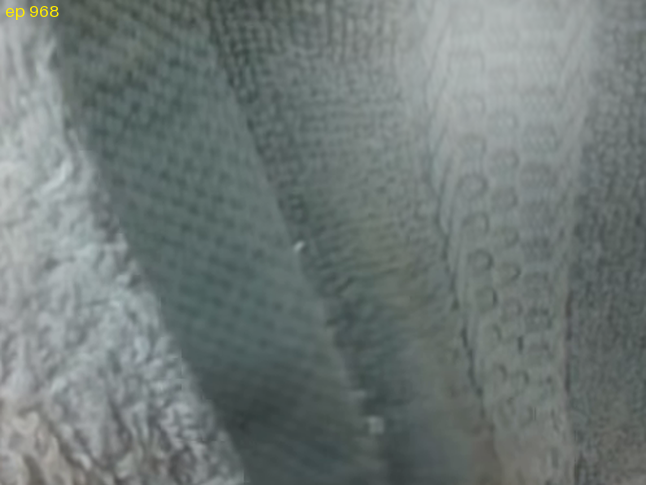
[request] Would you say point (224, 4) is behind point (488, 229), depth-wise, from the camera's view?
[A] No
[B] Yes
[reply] A
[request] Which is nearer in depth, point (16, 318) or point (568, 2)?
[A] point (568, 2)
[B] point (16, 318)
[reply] B
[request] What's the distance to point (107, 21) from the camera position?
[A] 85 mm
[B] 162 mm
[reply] A
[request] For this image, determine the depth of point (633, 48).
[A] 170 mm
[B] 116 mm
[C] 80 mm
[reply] B
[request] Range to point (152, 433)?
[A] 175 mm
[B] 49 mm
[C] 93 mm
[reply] C
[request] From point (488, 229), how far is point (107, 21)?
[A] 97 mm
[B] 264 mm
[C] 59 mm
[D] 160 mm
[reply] C
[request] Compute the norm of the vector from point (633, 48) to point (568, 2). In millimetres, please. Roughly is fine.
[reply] 14 mm
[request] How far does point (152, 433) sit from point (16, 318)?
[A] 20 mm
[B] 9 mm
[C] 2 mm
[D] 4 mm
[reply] A
